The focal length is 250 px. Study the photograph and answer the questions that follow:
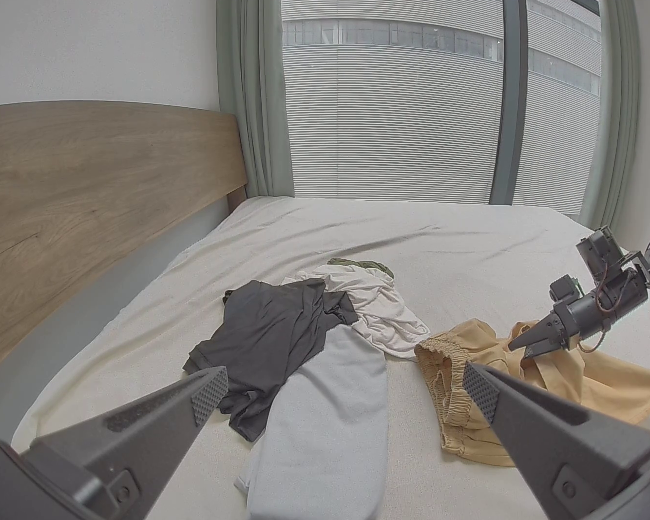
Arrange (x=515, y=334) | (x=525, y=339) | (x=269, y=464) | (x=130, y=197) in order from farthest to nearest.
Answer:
(x=130, y=197), (x=515, y=334), (x=525, y=339), (x=269, y=464)

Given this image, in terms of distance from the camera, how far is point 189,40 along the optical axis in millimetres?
783

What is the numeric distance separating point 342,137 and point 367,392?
1.38m

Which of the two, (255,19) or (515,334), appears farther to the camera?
(255,19)

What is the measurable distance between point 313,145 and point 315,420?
4.635 ft

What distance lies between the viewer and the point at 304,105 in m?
1.31

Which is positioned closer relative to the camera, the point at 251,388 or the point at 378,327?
the point at 251,388

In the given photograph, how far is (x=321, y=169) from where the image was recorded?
1.46m

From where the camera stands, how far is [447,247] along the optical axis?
797 mm

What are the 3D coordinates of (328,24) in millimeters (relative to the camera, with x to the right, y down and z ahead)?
(3, -1327, 1085)

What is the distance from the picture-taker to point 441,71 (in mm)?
1163

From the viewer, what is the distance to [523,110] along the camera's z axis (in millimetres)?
1090

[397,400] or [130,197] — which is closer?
[397,400]

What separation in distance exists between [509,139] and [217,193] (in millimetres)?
1684

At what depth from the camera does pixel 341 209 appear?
46.99 inches

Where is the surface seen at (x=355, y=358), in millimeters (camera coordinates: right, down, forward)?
(51, 166, 411)

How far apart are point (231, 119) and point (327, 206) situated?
0.69m

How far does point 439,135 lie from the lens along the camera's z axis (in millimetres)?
1339

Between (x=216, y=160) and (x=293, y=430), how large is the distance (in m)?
1.09

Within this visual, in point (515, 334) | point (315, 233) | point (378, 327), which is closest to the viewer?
point (515, 334)

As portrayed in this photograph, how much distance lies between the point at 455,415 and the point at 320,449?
0.18 m

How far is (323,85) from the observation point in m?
1.25

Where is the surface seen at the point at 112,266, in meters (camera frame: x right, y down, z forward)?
(-0.517, 0.025, 0.513)
